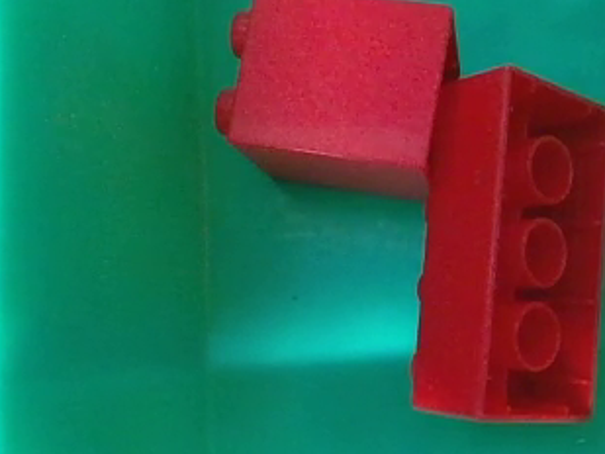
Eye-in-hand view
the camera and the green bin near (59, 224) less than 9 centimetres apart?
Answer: no
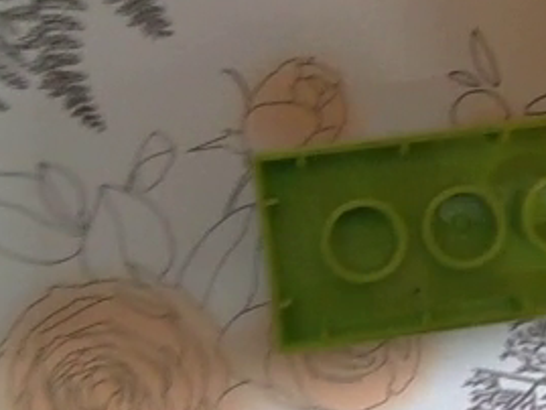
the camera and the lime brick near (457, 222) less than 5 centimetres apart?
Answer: no
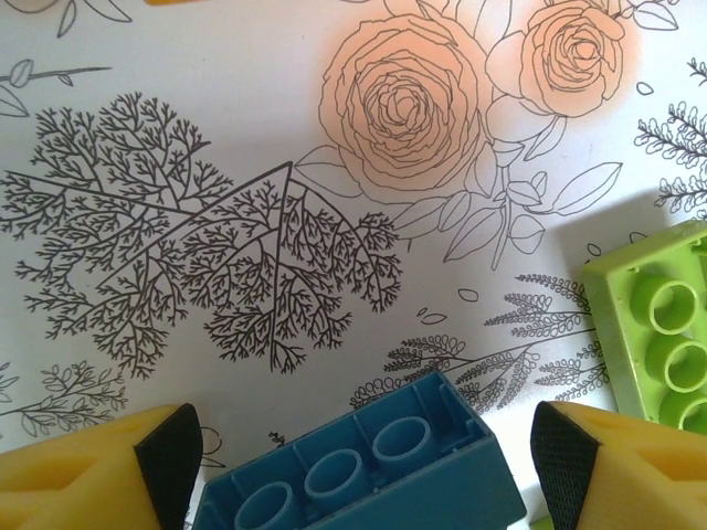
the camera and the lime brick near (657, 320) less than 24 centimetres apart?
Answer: yes
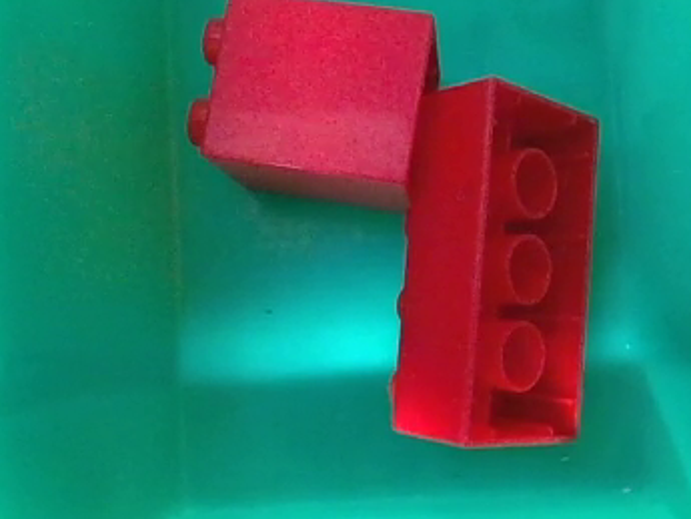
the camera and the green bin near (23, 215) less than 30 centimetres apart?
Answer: yes
